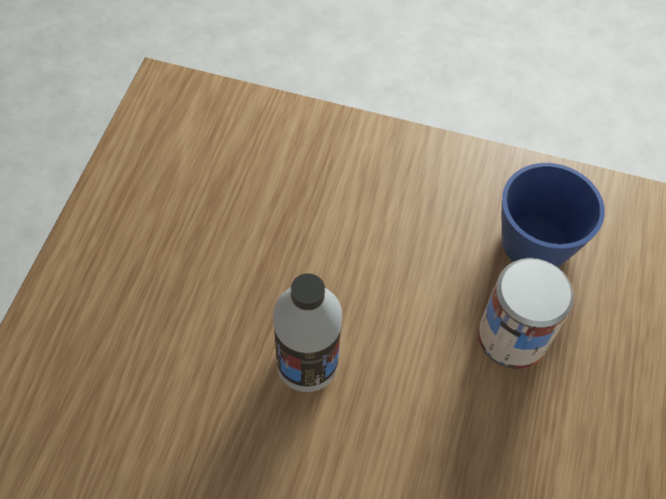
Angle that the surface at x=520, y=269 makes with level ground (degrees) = 0
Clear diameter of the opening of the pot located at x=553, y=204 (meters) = 0.098
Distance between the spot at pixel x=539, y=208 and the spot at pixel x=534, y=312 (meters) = 0.209
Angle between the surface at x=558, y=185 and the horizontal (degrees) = 79
